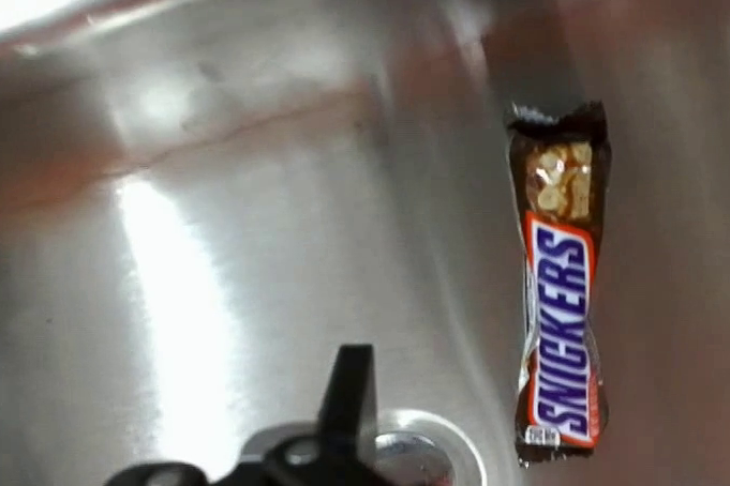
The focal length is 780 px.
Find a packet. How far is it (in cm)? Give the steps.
Pixel: (563, 322)
Edges: (558, 117), (567, 455)
Size in the image = √((567 − 558)² + (455 − 117)²) = 338 px
Physical size ≈ 12.0 cm
Distance from the camera = focal length × physical size / size in the image = 780 × 12.0 / 338 = 27.7 cm
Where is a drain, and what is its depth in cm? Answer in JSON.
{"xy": [431, 455], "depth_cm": 31.3}
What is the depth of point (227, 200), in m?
0.283
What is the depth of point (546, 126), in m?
0.263
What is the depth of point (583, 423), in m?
0.281
